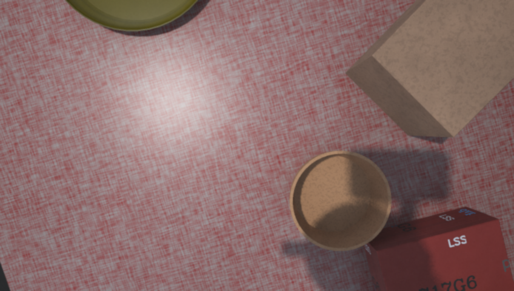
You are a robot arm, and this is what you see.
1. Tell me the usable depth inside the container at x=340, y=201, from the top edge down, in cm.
3.2 centimeters.
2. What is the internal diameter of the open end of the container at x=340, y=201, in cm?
8.3 centimeters.
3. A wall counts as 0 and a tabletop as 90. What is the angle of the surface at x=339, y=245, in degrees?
7°.
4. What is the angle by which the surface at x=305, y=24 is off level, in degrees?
0°.
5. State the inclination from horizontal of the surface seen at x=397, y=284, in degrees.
0°.
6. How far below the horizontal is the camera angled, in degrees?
87°.
